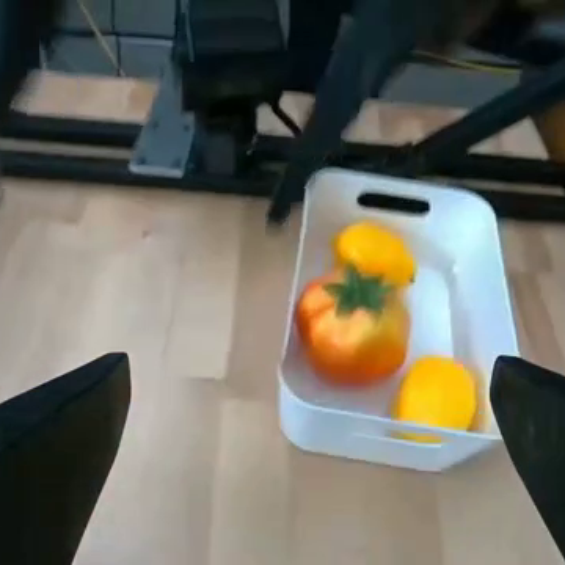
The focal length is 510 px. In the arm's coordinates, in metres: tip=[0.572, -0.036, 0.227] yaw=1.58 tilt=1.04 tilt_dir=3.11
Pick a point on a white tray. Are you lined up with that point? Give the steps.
White tray: at (477, 336)
Where the gripper would land if lowered vertically: below the picture
Gap right in the picture ≈ 0.148 m
Gap up in the picture ≈ 0.146 m
Picture right, in the arm's axes = (cos(yaw), sin(yaw)) = (cos(1.58), sin(1.58)) = (-0.009, 1.000)
Picture up, in the arm's axes = (-sin(yaw), cos(yaw)) = (-1.000, -0.009)
Move = gap right * picture right + gap up * picture up = 0.148 * (-0.009, 1.000) + 0.146 * (-1.000, -0.009) = (-0.147, 0.147) m
Goal = tip + move = (0.572, -0.036) + (-0.147, 0.147) = (0.425, 0.111) m
Distance to move = sqrt((-0.147)^2 + 0.147^2) = 0.208 m
Lined up (within 0.02 m)? 0.208 >= 0.02, so no
